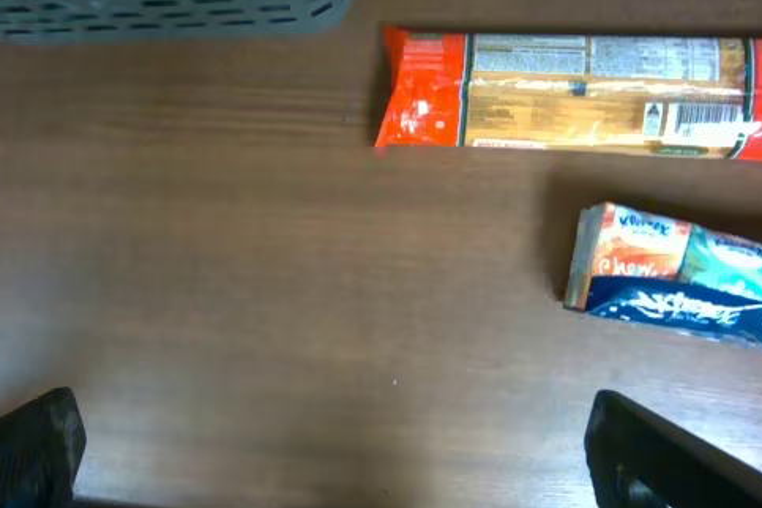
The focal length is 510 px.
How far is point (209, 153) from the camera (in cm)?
42.6
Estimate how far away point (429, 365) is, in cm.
38.8
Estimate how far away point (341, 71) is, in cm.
41.2
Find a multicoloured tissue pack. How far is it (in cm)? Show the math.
Position in the image: (664, 273)
Opposite edges: (703, 335), (725, 234)
Size in the image = √((725 − 703)² + (335 − 234)²) = 103 px
True size ≈ 6.3 cm
Depth = focal length × true size ÷ size in the image = 510 × 6.3 ÷ 103 = 31.2 cm
